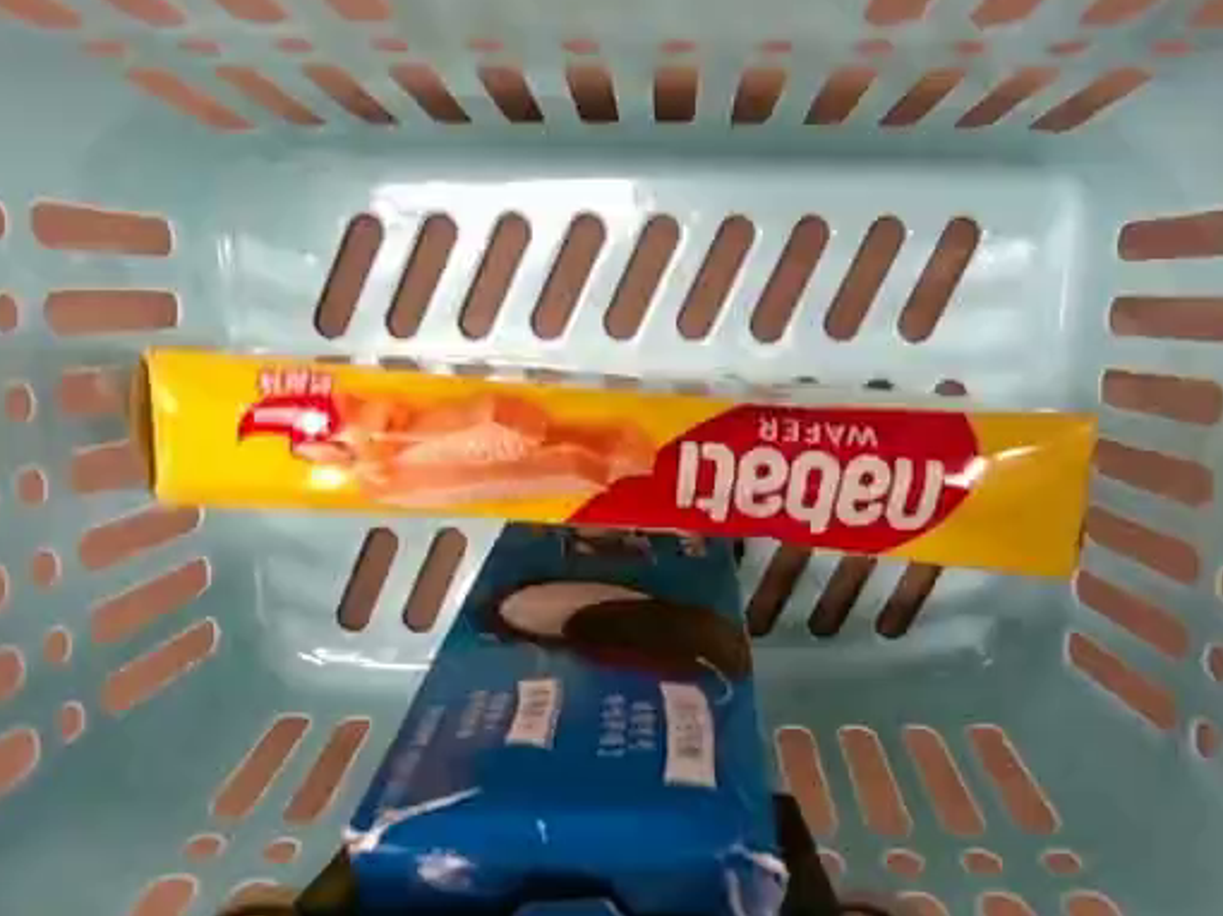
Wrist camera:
<question>Horizontally speaking, is the blue packet at <576, 756> between the yellow-orange snack at <934, 483> and the left edge of the image?
A: no
B: yes</question>
<answer>B</answer>
<question>If this photo were mirrored horizontally, which would appear on the right, the yellow-orange snack at <934, 483> or the blue packet at <576, 756>?
A: the yellow-orange snack
B: the blue packet</question>
<answer>B</answer>
<question>By the rule that equal-sized things look smaller with distance, which of two equal-sized objects at these positions would seem largest, the blue packet at <576, 756> or the yellow-orange snack at <934, 483>?
A: the yellow-orange snack
B: the blue packet</question>
<answer>B</answer>
<question>If you rotated this photo by 180 degrees, would the yellow-orange snack at <934, 483> be the lower of the two, compared with the blue packet at <576, 756>?
A: yes
B: no</question>
<answer>A</answer>
